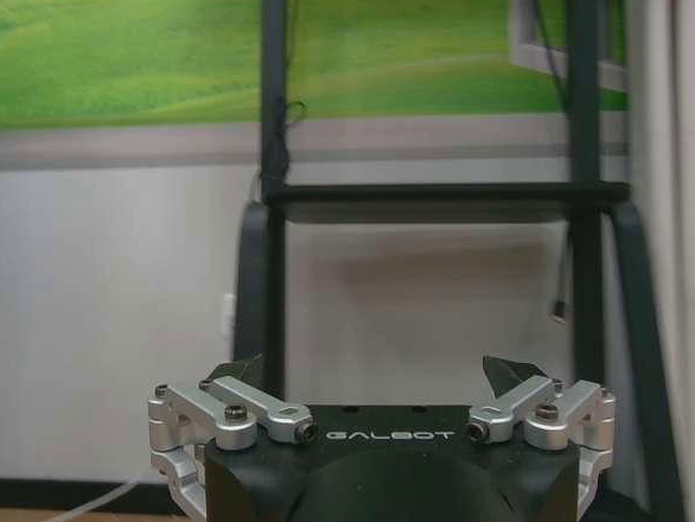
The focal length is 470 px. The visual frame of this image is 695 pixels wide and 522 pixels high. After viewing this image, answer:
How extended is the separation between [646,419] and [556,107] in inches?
22.63

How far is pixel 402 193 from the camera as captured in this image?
0.602 metres

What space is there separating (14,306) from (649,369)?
44.88 inches

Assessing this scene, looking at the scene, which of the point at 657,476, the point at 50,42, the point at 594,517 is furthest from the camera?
the point at 50,42

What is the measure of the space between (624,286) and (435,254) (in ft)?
1.107

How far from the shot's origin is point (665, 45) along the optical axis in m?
0.745

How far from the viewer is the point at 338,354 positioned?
89.8cm

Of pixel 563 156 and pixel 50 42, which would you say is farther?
pixel 50 42

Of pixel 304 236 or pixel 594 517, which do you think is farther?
pixel 304 236

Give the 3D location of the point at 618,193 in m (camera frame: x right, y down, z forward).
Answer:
(0.352, -0.087, 0.598)

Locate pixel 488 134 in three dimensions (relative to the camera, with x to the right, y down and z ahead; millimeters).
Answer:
(269, -242, 887)

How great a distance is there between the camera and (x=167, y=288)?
935 mm

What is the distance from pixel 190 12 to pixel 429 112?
0.529 meters

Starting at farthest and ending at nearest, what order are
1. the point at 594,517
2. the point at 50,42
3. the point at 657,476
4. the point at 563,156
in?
the point at 50,42
the point at 563,156
the point at 594,517
the point at 657,476

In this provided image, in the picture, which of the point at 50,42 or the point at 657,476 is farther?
the point at 50,42

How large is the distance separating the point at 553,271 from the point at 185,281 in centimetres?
71.0

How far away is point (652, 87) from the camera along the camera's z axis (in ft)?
2.461

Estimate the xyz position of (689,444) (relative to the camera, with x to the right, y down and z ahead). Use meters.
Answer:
(0.522, 0.280, 0.703)

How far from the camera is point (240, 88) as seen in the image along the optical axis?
93.1 cm

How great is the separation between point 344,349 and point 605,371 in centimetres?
44.8

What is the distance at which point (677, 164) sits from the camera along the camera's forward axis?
29.09 inches

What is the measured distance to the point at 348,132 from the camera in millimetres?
911

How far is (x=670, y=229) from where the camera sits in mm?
735
